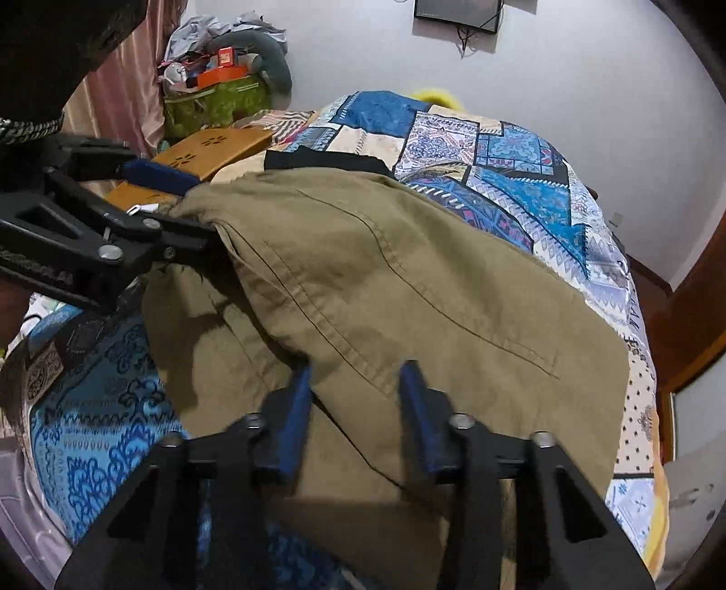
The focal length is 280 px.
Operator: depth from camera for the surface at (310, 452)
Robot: About 88 millimetres.
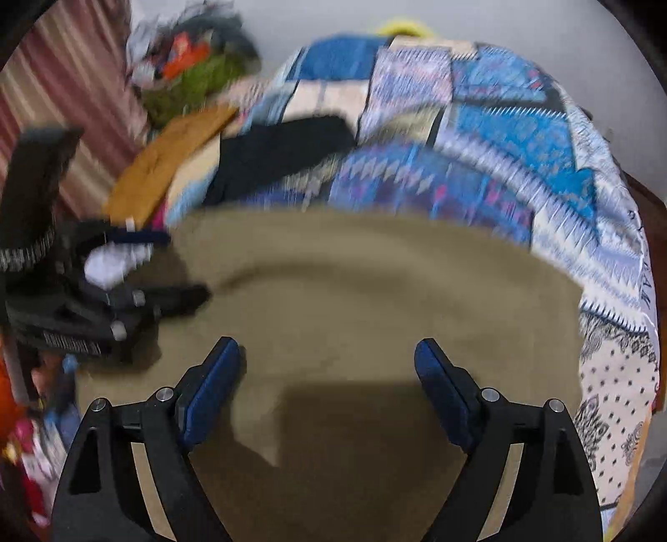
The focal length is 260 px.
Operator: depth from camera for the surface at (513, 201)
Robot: About 180 millimetres.
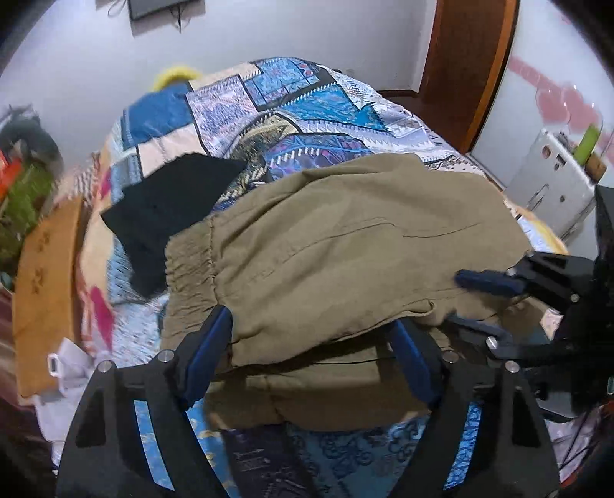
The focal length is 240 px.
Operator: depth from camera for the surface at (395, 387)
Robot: About 110 millimetres.
